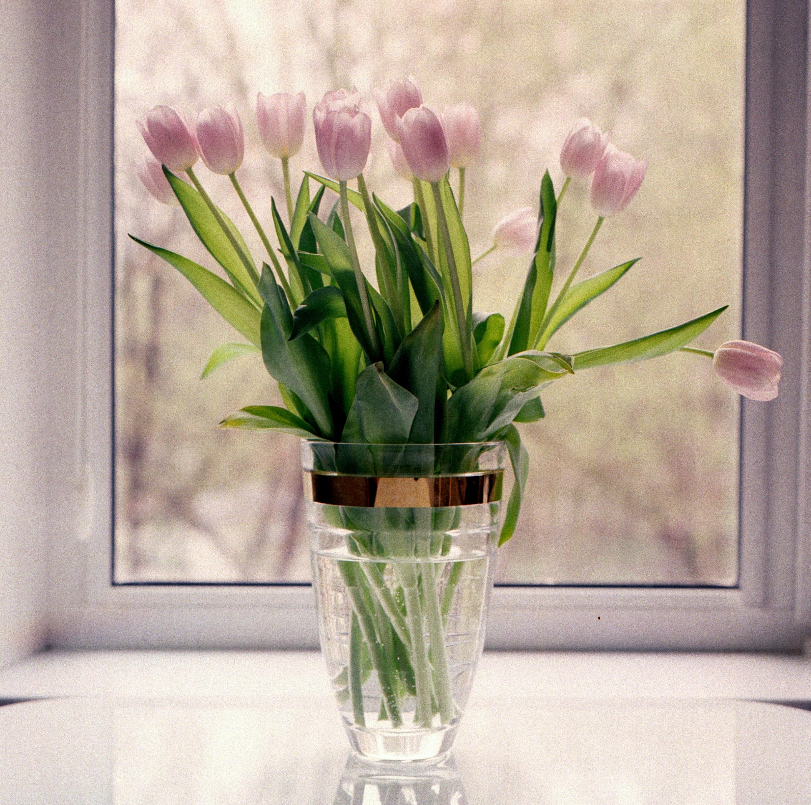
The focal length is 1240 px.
(1) How far is the long pointed leaf at x=646, y=345 from the gold band on vase at x=404, y=491? No need to be exact.
Solution: 20 centimeters
(2) How far is the green stem at x=455, y=284 from the bouquet of tulips at x=416, y=273? No need to be exact.
Solution: 3 centimeters
(3) How far is the glass vase at x=401, y=583 from the green leaf at x=537, y=276? No need to be exact.
Solution: 24 centimeters
(4) How far is the point at x=55, y=98 from the point at x=740, y=482? No need to be exact.
Solution: 75 centimeters
(5) How far is the point at x=18, y=319 from the point at x=340, y=158? No need to be exact.
Solution: 43 centimeters
